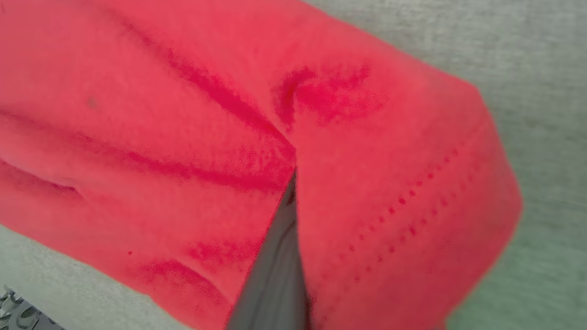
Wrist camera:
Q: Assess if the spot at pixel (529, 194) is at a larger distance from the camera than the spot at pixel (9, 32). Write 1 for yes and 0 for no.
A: 0
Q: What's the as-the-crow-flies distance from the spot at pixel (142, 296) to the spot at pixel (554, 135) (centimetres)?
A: 17.7 cm
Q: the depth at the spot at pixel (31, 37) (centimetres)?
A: 17.1 cm
